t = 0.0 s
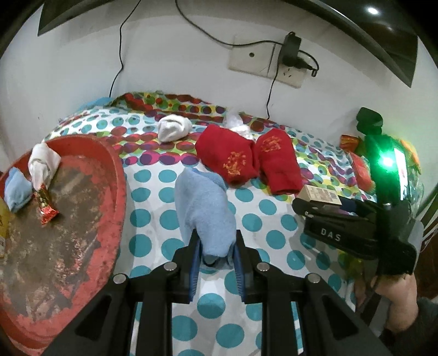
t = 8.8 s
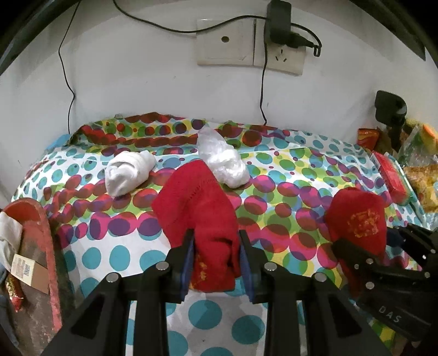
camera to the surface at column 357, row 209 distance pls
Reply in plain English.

The depth is 10.8 centimeters.

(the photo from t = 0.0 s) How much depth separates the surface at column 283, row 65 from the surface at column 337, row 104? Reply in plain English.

About 4.3 centimeters.

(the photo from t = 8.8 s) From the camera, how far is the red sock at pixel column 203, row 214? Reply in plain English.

The camera is 10.3 centimeters from the red sock at pixel column 203, row 214.

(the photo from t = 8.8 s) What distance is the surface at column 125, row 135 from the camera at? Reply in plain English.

It's roughly 27.3 centimeters from the lens.

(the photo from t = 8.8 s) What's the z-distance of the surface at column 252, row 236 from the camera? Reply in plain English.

Estimated at 14.5 centimeters.

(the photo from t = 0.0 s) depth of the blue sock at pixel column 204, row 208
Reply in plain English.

Maybe 10.6 centimeters.

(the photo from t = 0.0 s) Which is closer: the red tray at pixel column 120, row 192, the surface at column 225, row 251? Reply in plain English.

The surface at column 225, row 251 is nearer the lens.

